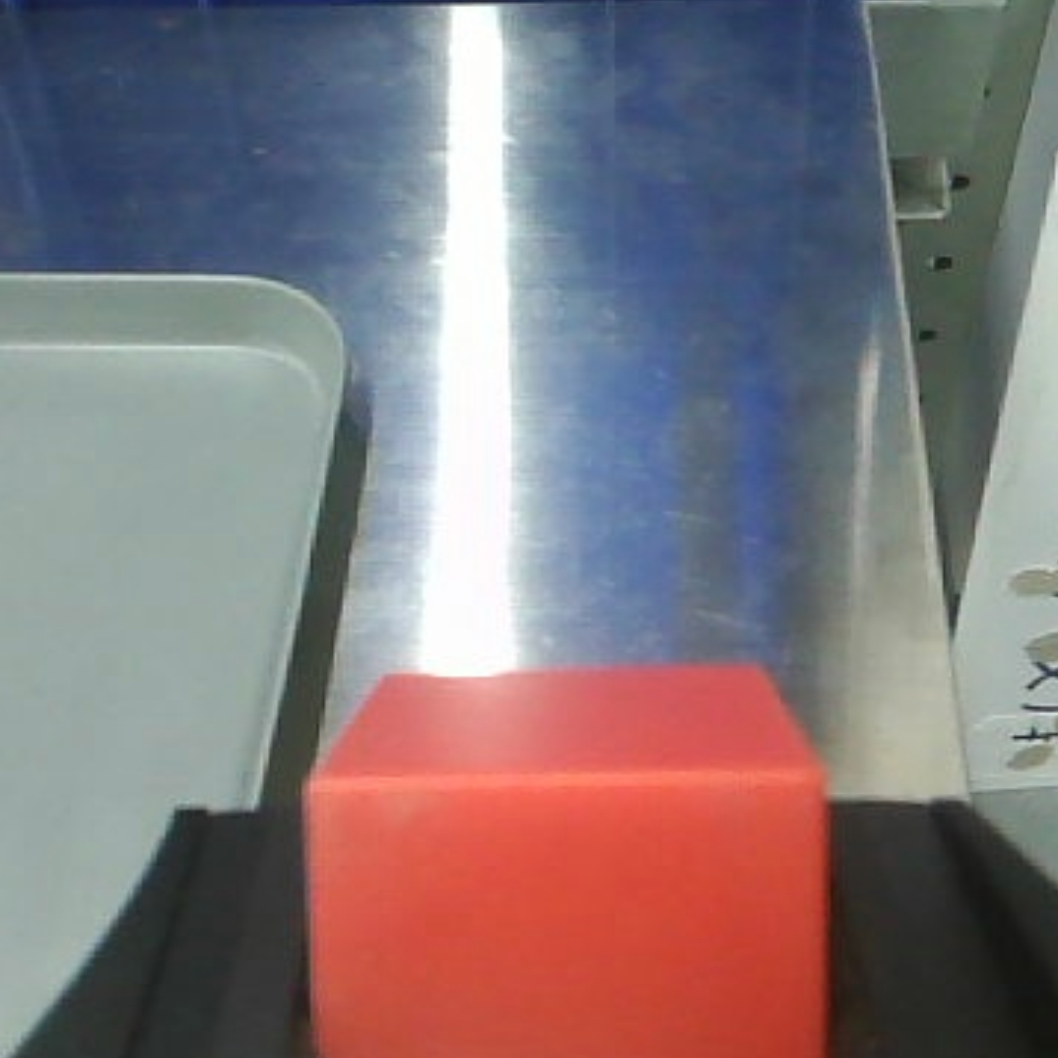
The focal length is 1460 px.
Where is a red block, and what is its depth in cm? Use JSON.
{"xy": [571, 861], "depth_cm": 9.2}
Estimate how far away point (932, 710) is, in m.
0.303
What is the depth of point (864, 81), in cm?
44.1
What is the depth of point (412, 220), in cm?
41.1
